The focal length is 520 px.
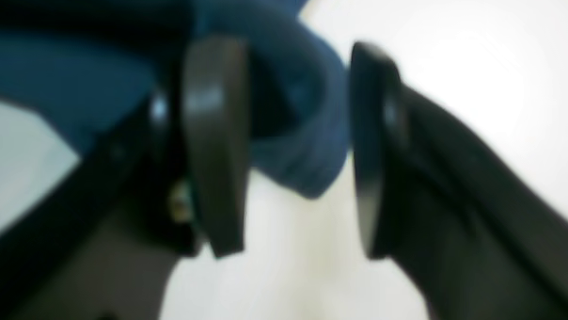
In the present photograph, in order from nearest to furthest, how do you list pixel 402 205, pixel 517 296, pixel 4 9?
pixel 517 296 → pixel 402 205 → pixel 4 9

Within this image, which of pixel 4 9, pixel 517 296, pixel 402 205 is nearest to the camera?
pixel 517 296

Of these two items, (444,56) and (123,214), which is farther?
(444,56)

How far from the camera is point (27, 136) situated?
147mm

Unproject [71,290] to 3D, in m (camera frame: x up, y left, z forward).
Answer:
(-0.015, 0.025, 0.063)

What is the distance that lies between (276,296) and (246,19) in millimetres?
95

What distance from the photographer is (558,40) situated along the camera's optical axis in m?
0.17

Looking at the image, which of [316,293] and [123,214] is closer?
[123,214]

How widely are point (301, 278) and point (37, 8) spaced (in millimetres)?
115

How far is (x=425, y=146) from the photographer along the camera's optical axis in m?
0.08

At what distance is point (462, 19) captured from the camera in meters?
0.16

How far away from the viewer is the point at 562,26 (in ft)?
0.54

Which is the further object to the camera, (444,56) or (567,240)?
(444,56)

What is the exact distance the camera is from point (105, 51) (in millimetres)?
143

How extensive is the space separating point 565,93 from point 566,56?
0.01 m

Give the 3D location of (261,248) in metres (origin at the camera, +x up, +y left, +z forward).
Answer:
(-0.028, 0.007, 0.171)

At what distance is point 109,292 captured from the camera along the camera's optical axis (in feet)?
0.24

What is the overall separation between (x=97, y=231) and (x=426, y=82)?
0.12 meters

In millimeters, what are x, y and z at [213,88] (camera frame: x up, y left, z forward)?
(11, 11, 79)

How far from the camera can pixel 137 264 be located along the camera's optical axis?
81 mm

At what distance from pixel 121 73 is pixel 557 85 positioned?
0.460 feet

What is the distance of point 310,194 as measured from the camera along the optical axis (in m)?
0.17

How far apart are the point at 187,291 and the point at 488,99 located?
0.12 meters
